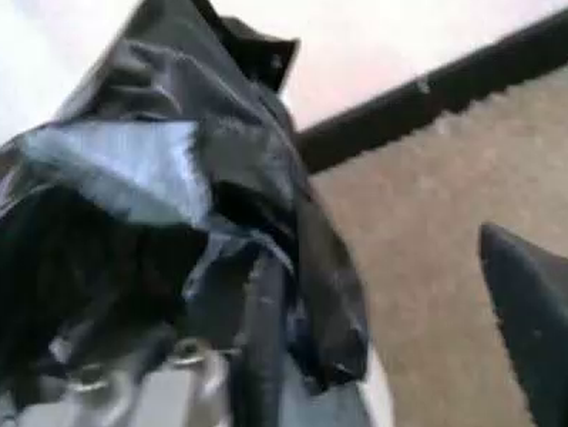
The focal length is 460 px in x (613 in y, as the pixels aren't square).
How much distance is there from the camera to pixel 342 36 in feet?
1.581

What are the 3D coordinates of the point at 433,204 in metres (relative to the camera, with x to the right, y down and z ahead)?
(0.157, -0.007, 0.473)

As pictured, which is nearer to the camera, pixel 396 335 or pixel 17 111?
pixel 396 335

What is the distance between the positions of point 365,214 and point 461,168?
0.110m

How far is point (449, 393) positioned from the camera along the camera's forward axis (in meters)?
0.366

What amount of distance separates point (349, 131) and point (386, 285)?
0.155m

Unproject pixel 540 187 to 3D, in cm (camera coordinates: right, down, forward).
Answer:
(24.2, -1.9, 41.7)

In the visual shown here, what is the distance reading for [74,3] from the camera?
0.488 m

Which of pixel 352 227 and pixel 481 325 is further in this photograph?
pixel 352 227

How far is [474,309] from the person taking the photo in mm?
393

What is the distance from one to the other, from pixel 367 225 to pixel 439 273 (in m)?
0.099

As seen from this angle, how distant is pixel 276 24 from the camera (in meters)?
0.482

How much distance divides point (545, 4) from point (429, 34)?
115 millimetres

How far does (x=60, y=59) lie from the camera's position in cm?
52.5

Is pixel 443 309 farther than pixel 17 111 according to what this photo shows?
No

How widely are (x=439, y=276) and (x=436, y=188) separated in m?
0.085

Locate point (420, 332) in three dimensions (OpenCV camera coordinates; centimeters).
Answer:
(12.5, 8.1, 40.9)

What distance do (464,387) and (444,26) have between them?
272 millimetres

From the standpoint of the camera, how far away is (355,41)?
485mm

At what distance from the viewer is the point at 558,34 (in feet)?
1.481

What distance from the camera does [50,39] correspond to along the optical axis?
20.18 inches
